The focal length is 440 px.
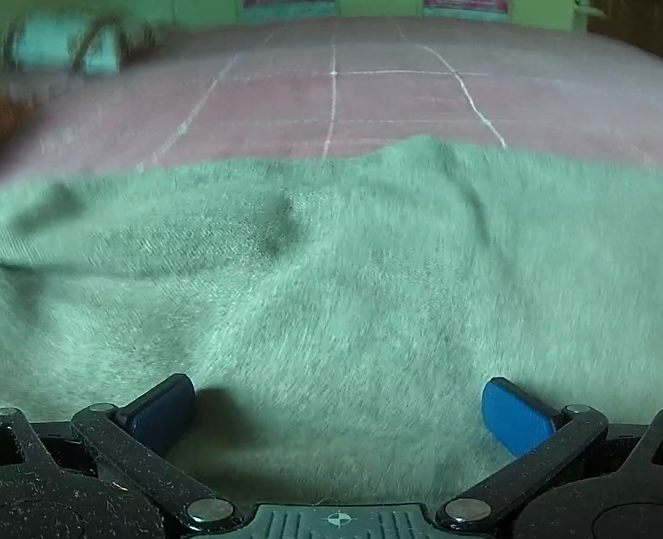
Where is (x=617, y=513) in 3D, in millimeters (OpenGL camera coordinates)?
(46, -39, -53)

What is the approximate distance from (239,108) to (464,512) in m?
0.451

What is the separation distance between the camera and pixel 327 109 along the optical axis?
0.424m

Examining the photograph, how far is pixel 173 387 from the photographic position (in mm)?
118

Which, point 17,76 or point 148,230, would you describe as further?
point 17,76

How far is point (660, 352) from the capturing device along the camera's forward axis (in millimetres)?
150

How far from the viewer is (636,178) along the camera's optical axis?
0.269m

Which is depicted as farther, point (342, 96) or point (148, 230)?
point (342, 96)

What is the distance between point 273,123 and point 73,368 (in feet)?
1.008

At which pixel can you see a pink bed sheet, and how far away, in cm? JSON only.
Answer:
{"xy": [398, 95], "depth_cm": 45.3}

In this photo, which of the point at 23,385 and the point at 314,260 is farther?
the point at 314,260

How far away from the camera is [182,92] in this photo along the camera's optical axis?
0.519 metres

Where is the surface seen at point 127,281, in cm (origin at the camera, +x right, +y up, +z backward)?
(-9.8, -0.5, -19.7)

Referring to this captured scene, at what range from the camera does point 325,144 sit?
0.356 metres

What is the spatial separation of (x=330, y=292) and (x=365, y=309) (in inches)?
0.71

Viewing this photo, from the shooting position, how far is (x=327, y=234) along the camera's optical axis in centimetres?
22.4

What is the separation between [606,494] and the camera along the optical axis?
5.8 centimetres

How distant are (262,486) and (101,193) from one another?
0.210m
